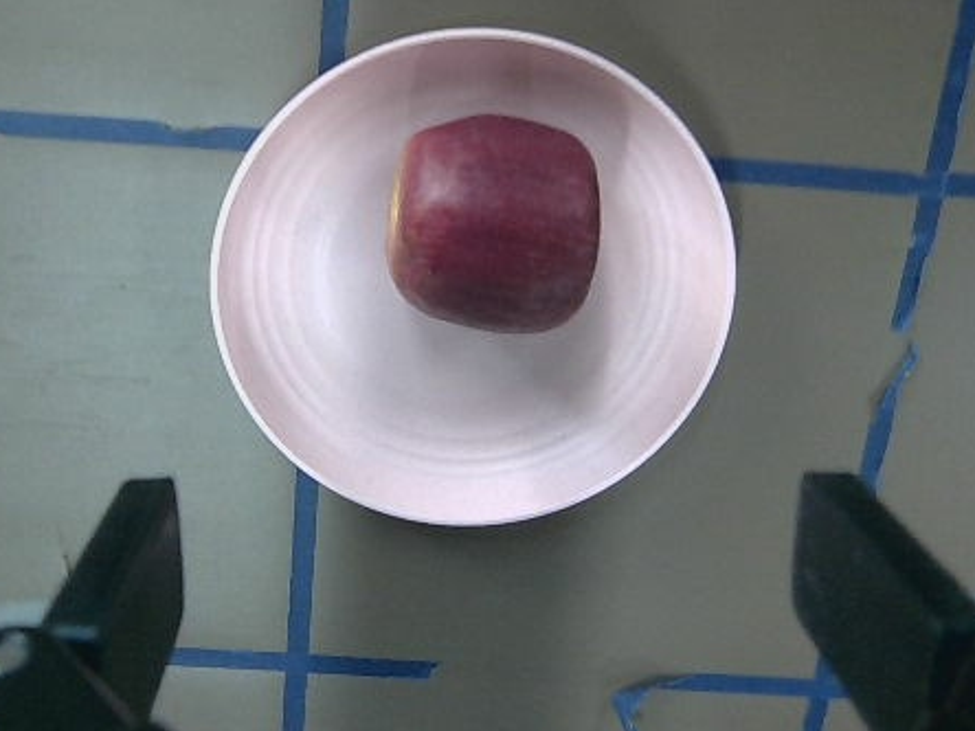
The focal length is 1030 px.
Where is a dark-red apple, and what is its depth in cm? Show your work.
Position in the image: (492, 218)
Endpoints: (480, 328), (510, 118)
Apparent size = sqrt((510 - 480)**2 + (328 - 118)**2) = 212 px
Physical size ~ 7.1 cm
Distance from the camera = focal length * physical size / apparent size = 1030 * 7.1 / 212 = 34.5 cm
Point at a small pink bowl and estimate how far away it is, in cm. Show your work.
Position in the image: (433, 422)
Endpoints: (211, 276), (734, 276)
Apparent size = 734 - 211 = 523 px
Physical size ~ 19.6 cm
Distance from the camera = focal length * physical size / apparent size = 1030 * 19.6 / 523 = 38.6 cm
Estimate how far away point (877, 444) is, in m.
0.438
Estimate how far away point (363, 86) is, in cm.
37.3
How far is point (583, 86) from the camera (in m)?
0.373
